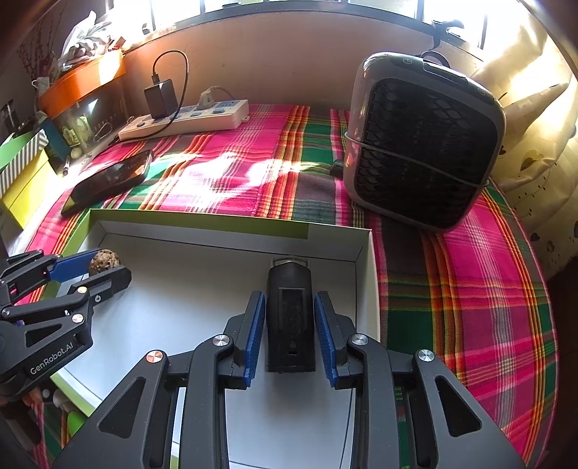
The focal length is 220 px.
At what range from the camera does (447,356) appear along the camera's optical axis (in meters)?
0.107

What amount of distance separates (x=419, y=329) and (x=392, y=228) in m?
0.086

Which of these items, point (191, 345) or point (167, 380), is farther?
point (191, 345)

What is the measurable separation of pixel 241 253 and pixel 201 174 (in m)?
0.118

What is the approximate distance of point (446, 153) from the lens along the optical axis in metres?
0.110

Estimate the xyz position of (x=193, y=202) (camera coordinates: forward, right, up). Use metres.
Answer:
(0.193, -0.088, 0.037)

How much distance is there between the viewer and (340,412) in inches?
3.68

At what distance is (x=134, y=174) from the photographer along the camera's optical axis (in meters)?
0.216

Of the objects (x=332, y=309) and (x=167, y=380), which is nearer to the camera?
(x=167, y=380)

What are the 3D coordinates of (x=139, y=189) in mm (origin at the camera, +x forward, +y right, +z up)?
(213, -173, 62)

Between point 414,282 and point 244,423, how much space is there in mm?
146

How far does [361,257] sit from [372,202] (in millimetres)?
55

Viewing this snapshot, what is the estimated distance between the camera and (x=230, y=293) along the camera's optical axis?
0.457 feet

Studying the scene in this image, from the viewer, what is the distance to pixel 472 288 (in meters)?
0.135

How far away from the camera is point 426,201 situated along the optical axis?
0.141 meters

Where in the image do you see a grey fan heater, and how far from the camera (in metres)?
(423, 141), 0.113 metres

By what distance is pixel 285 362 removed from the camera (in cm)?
9.7

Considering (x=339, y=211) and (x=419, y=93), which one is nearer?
(x=419, y=93)
